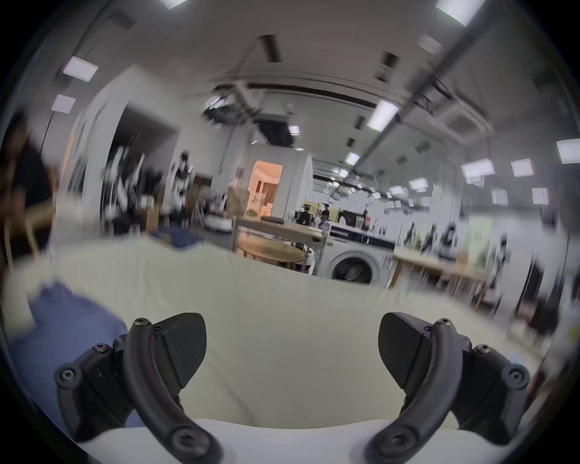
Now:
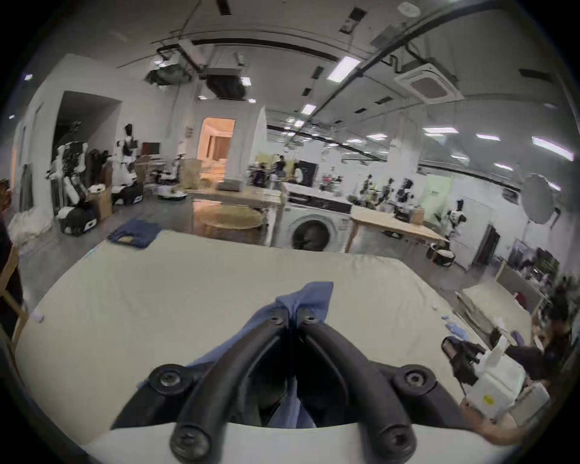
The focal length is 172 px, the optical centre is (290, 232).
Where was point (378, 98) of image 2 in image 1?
[416, 143]
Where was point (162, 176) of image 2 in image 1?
[211, 207]
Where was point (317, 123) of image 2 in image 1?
[360, 173]
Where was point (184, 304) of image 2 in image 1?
[203, 299]
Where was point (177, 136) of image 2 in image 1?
[229, 174]
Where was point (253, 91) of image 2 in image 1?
[301, 140]
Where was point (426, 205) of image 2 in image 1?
[470, 247]
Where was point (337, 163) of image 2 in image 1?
[380, 214]
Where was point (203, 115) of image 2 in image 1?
[253, 158]
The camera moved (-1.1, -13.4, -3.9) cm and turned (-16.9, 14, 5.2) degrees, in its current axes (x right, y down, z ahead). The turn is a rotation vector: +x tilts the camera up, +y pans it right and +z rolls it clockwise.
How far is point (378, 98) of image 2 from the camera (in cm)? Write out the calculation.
Match in image 1: (416, 143)
Lens distortion: too large to triangulate
Estimated depth ≈ 525.3 cm
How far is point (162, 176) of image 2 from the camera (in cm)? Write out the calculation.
Match in image 1: (211, 207)
Lens distortion: too large to triangulate
Estimated depth ≈ 275.2 cm
